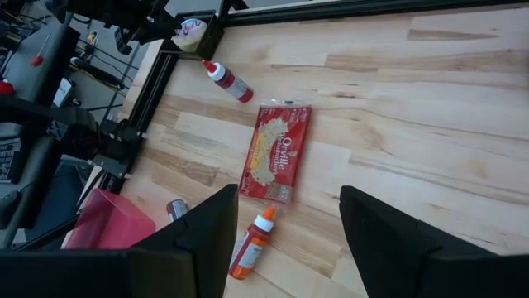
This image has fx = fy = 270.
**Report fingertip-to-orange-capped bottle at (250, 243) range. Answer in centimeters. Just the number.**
30.6

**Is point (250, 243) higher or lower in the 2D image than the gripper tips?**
lower

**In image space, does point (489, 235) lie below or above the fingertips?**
below

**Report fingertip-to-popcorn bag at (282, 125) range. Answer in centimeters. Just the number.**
34.5

